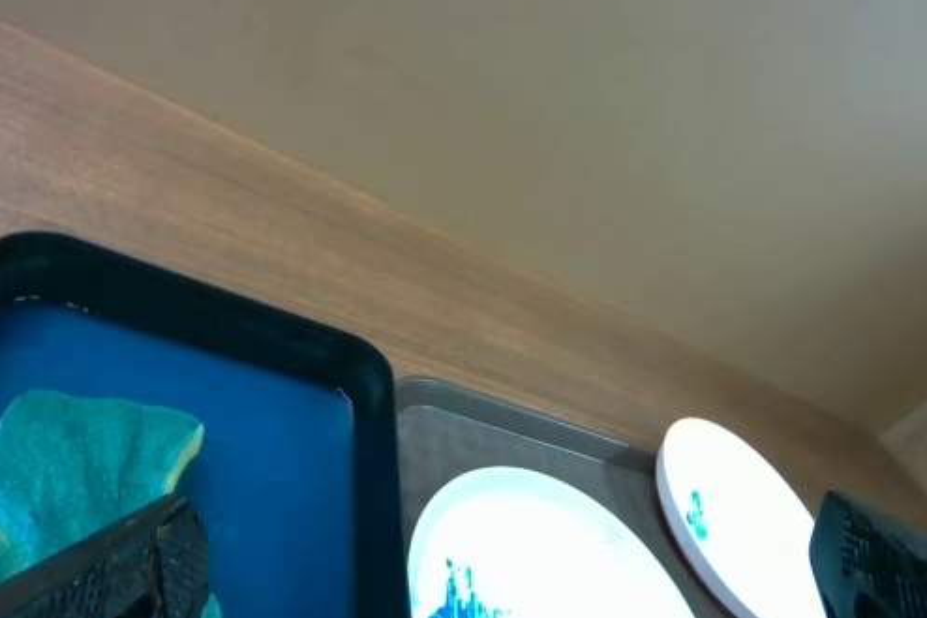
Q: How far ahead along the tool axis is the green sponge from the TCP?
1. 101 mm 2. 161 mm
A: 1. 101 mm
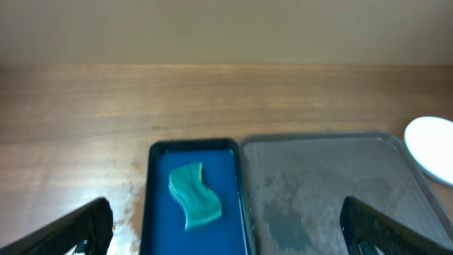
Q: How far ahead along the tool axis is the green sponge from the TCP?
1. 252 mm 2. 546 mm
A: 1. 252 mm
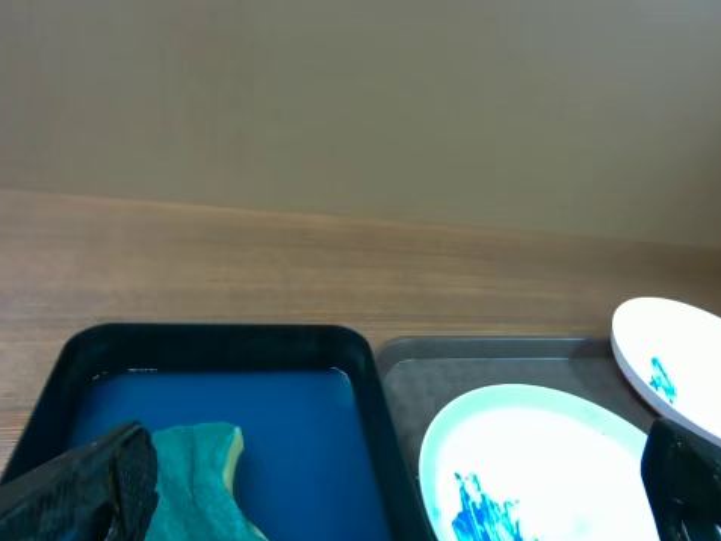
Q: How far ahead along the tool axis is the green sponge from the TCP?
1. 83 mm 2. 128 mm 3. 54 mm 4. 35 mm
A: 1. 83 mm
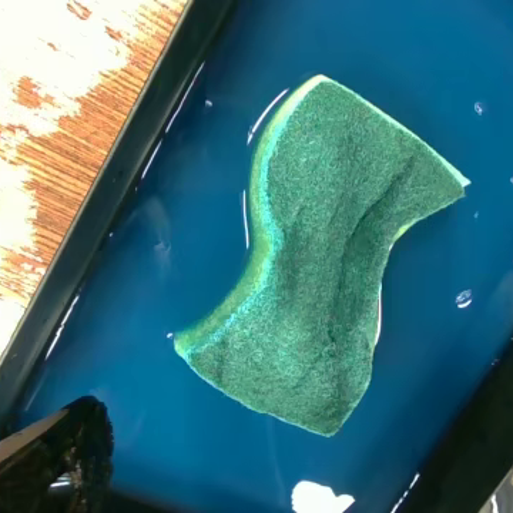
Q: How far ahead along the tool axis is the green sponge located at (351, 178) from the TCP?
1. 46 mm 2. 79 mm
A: 2. 79 mm
